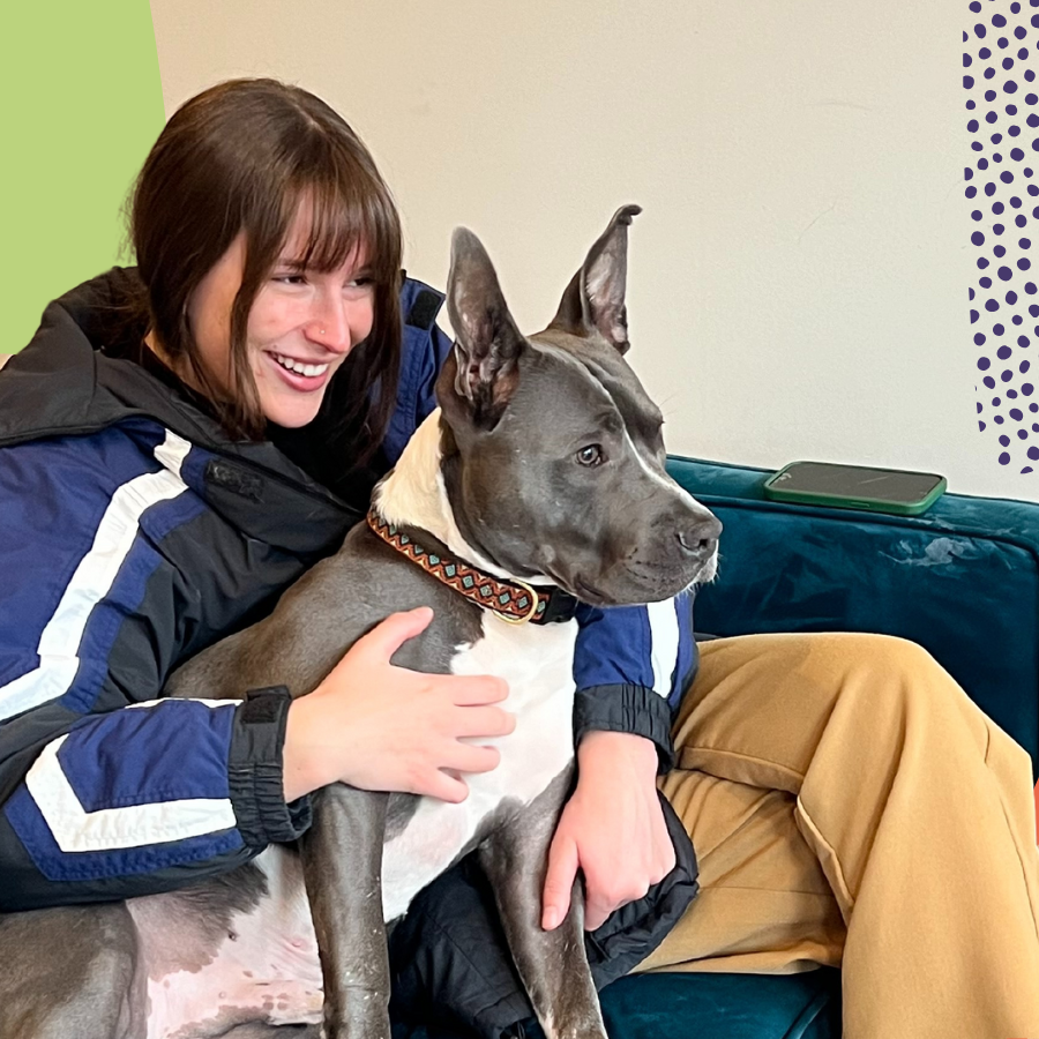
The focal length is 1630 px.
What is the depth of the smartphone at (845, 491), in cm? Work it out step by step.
Opposite edges: (767, 479), (938, 497)
Physical size parallel to the image plane ≈ 22.0 cm
Size in pixels = √((938 − 767)² + (497 − 479)²) = 172 px
Depth = focal length × physical size ÷ size in pixels = 1630 × 22.0 ÷ 172 = 208.5 cm
